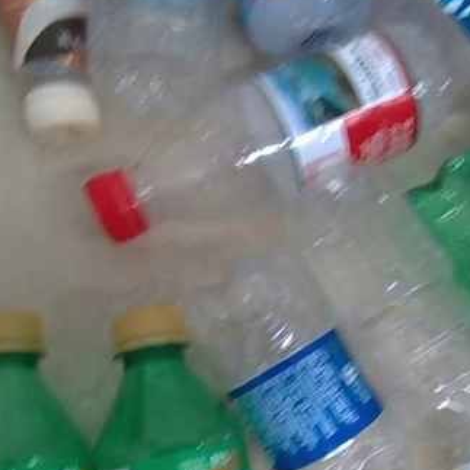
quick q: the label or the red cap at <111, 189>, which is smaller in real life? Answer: the red cap
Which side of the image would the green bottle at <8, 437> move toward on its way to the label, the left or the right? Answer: right
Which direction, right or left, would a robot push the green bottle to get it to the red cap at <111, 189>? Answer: right
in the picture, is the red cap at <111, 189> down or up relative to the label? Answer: up
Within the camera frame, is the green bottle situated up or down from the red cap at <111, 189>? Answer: down
